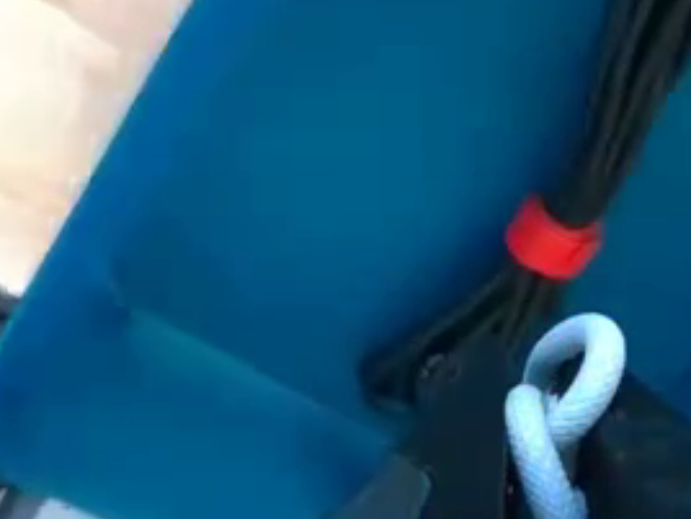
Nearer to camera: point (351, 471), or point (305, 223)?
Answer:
Point (305, 223)
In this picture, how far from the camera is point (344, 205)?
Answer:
236 millimetres
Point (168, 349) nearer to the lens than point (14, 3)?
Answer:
No
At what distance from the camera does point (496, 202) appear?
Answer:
227 millimetres
